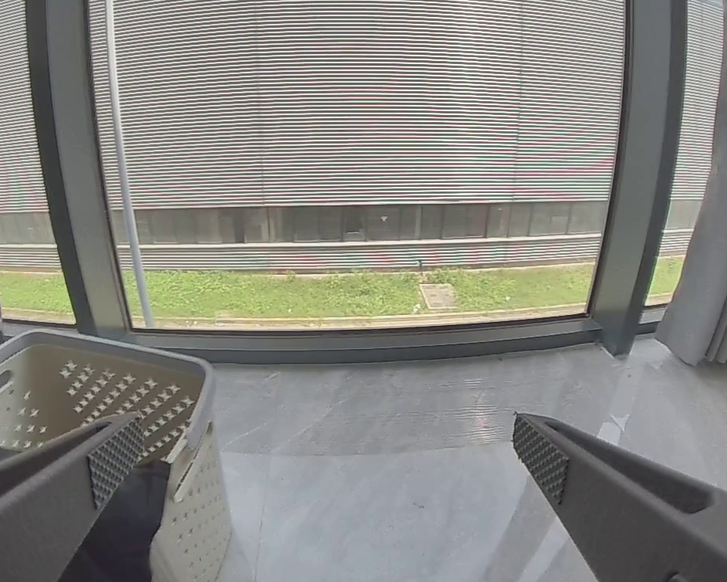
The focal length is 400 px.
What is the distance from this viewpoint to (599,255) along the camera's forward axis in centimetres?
115.7

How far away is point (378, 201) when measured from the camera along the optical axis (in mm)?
998

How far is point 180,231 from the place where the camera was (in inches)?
38.29

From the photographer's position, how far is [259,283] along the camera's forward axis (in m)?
1.07

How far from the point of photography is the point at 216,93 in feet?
2.69

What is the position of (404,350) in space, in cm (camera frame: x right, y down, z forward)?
(11.3, 16.6, 112.3)

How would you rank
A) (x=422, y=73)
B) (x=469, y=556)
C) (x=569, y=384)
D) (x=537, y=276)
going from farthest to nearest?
(x=537, y=276), (x=569, y=384), (x=422, y=73), (x=469, y=556)

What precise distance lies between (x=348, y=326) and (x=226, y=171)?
0.55m

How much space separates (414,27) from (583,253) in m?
0.82

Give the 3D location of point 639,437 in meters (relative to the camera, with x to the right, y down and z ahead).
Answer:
(0.644, 0.361, 0.844)

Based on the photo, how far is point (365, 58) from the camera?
824 mm

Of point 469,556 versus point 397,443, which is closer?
point 469,556

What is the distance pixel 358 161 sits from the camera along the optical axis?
3.094 ft

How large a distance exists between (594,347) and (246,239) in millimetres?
1073

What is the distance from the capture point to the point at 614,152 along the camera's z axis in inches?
39.81

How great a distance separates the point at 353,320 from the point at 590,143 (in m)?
0.83

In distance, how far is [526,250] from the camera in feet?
3.68

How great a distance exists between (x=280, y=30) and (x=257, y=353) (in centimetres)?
83.1

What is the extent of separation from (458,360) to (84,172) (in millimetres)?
1099

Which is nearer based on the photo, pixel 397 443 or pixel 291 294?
pixel 397 443

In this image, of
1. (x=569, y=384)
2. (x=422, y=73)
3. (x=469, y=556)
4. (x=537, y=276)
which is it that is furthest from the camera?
(x=537, y=276)

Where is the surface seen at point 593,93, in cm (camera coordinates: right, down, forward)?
(63.7, -50.4, 92.5)

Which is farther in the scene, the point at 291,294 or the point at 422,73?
the point at 291,294
